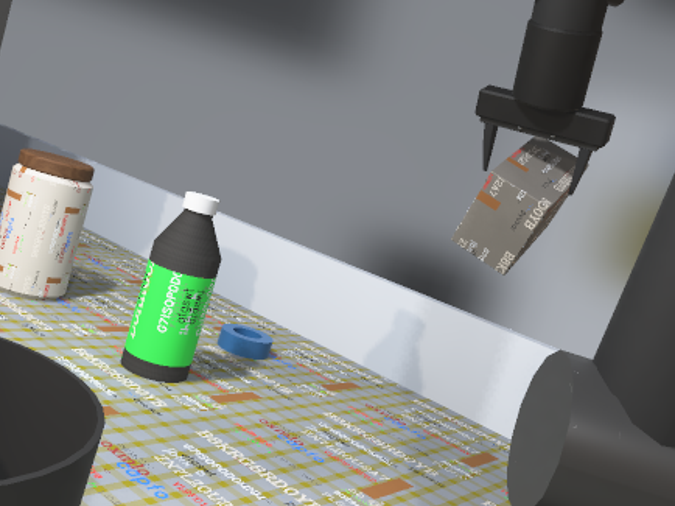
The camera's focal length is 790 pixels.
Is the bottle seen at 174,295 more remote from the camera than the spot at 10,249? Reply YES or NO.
NO
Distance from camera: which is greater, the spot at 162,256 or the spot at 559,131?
spot at 559,131
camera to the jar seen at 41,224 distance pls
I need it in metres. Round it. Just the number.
0.77
